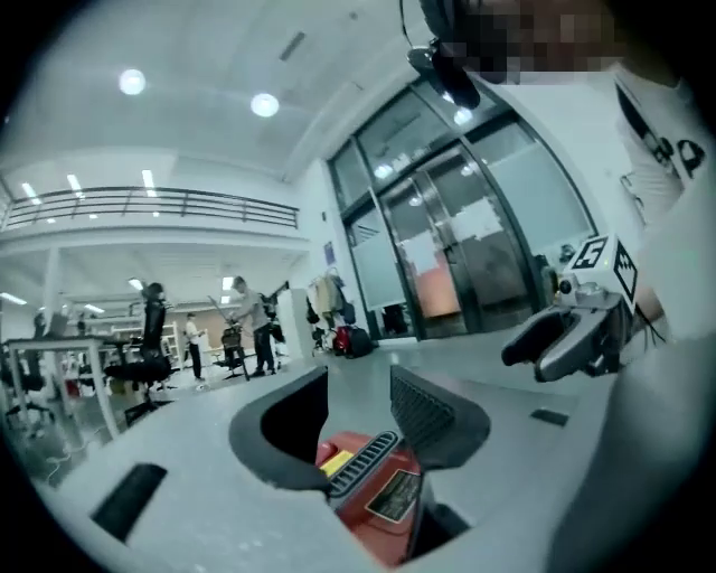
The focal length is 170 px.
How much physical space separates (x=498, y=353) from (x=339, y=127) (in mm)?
4928

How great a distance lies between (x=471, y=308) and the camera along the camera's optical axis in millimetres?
1990

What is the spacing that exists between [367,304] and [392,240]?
4.355ft

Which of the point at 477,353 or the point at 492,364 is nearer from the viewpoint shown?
the point at 492,364

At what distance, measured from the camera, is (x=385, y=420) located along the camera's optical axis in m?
0.893

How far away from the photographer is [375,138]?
2.890m

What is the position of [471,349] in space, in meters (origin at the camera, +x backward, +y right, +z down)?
(-1.579, 1.244, 0.723)

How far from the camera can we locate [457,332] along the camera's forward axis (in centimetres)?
213.0

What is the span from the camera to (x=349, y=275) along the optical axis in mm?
3293

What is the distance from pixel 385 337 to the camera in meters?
3.065

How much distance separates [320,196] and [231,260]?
7.922 ft

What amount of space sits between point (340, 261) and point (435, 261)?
5.709ft

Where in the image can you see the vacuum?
(375, 497)

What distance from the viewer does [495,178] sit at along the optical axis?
1.621 metres

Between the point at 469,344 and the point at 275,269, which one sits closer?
the point at 469,344

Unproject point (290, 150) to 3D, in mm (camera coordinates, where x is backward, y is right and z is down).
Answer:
(-3565, -1774, -3503)

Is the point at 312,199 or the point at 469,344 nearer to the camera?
the point at 469,344

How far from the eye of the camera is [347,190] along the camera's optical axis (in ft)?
11.759
